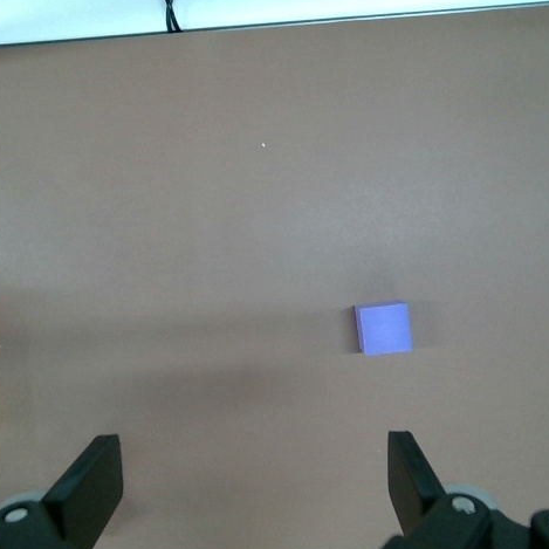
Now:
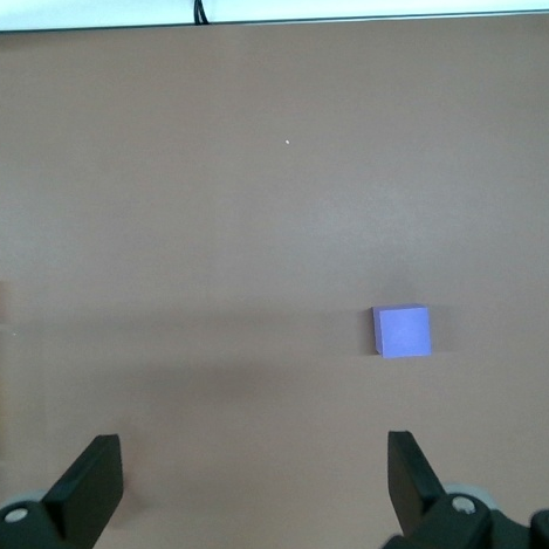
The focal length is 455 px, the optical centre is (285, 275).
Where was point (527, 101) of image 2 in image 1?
[499, 95]
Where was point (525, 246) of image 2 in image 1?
[503, 239]
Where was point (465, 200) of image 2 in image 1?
[442, 196]
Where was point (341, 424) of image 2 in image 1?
[328, 423]
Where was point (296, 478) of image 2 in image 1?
[286, 478]
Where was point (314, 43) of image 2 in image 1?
[286, 46]
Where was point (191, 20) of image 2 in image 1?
[163, 28]
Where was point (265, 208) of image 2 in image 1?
[243, 212]
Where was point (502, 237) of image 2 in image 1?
[480, 230]
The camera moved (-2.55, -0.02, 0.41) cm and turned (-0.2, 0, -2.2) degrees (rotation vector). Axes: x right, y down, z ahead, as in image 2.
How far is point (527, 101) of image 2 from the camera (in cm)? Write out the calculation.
In image 1: (499, 95)
Lens distortion: small
Corrected for the turn = (499, 95) rotated by (0.2, 0, 2.2) degrees = (506, 102)
Parallax in x = 506 - 527 = -21 px
Pixels from centre = 506 - 285 = 221 px
Depth = (focal length * move right - pixels from centre * move ahead) / parallax = (455 * (-2.55) - 221 * 0.41) / (-21) = (-1160.25 - 90.61) / (-21) = -1250.86 / (-21) = 59.6 cm
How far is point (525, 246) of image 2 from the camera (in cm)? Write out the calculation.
In image 1: (503, 239)
Lens distortion: small
Corrected for the turn = (503, 239) rotated by (0.2, 0, 2.2) degrees = (504, 246)
Parallax in x = 504 - 525 = -21 px
Pixels from centre = 504 - 285 = 219 px
Depth = (focal length * move right - pixels from centre * move ahead) / parallax = (455 * (-2.55) - 219 * 0.41) / (-21) = (-1160.25 - 89.79) / (-21) = -1250.04 / (-21) = 59.5 cm
